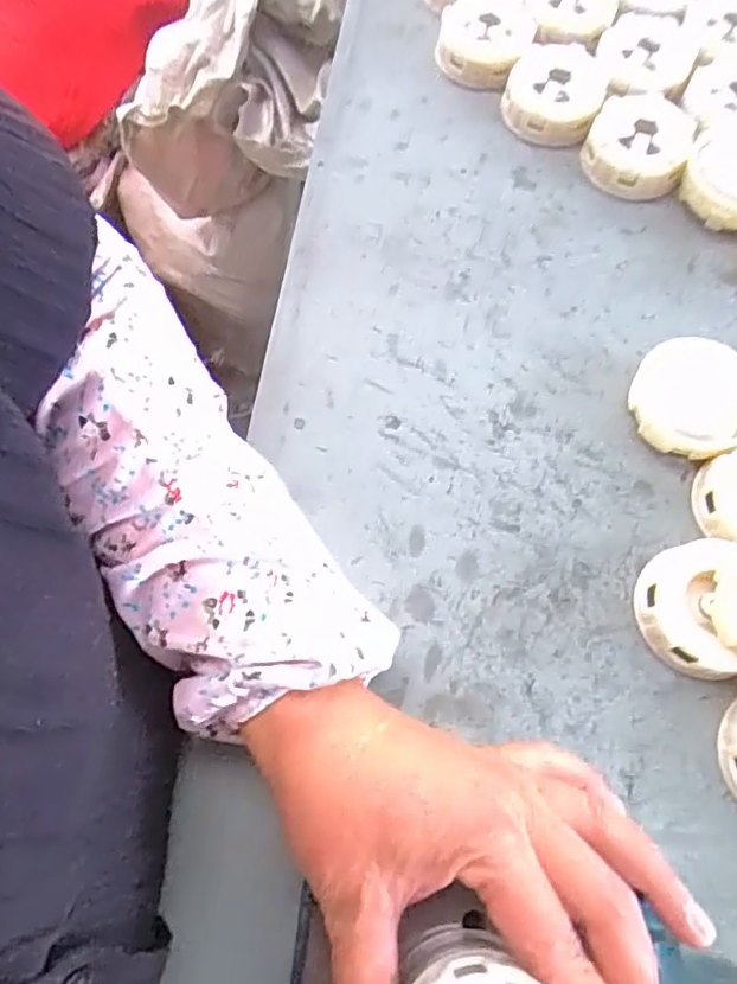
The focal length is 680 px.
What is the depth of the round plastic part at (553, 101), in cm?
43.7
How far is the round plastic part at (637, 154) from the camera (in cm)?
42.6
